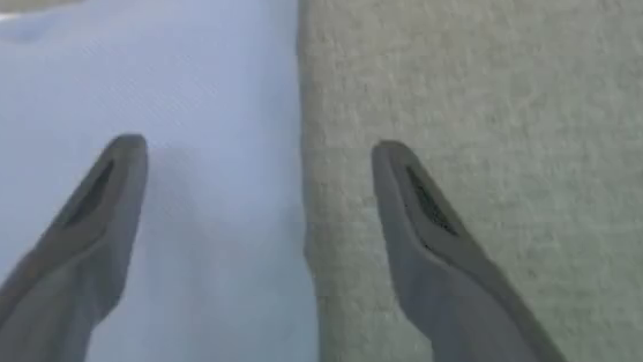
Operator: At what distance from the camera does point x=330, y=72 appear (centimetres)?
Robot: 13.7 centimetres
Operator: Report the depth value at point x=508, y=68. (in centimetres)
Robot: 12.2 centimetres
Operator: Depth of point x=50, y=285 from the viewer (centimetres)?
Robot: 7.3 centimetres
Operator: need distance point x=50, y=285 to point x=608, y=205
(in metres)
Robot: 0.095 metres
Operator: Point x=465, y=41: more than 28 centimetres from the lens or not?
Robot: no
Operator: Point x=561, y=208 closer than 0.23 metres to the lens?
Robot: yes
